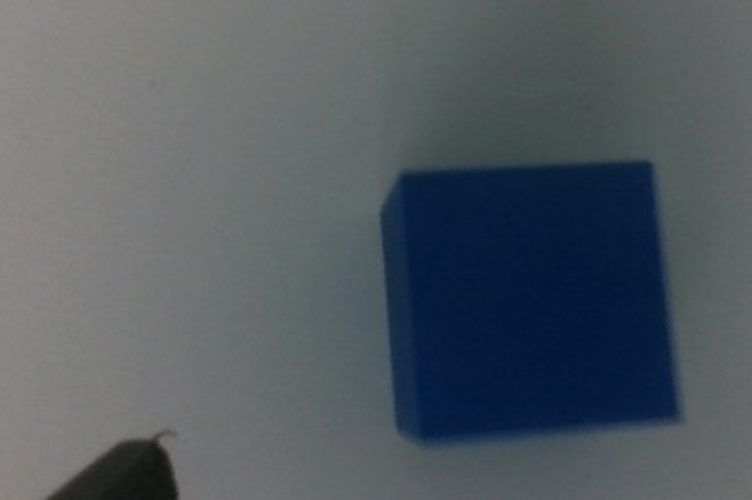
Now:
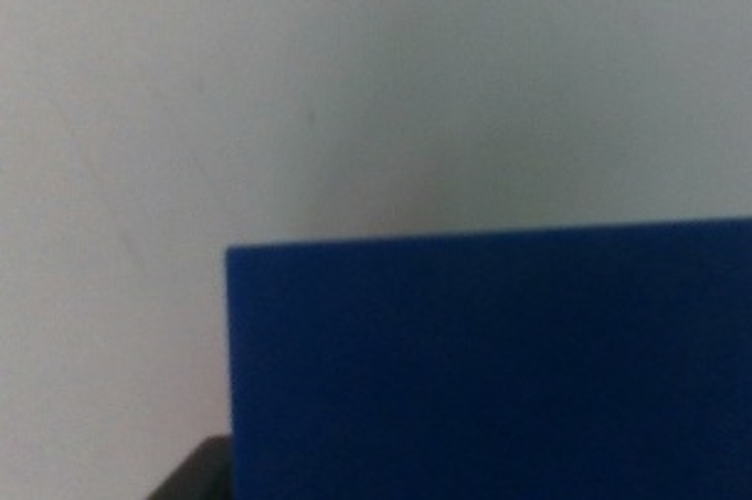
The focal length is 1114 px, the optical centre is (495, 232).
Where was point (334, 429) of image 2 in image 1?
moved
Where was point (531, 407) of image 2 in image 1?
moved
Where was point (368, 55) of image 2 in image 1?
out of view
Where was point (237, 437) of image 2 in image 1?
on the gripper
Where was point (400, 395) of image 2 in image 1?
moved
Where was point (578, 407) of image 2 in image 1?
moved
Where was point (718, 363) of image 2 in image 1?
on the gripper
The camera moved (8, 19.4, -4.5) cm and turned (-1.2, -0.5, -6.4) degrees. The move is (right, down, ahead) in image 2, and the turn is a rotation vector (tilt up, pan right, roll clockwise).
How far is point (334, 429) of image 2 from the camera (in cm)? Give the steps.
Match in image 1: it moved, so can't triangulate
Depth by eye ≈ 9.6 cm
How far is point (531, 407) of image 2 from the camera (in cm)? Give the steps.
Match in image 1: it moved, so can't triangulate
Depth by eye ≈ 9.8 cm
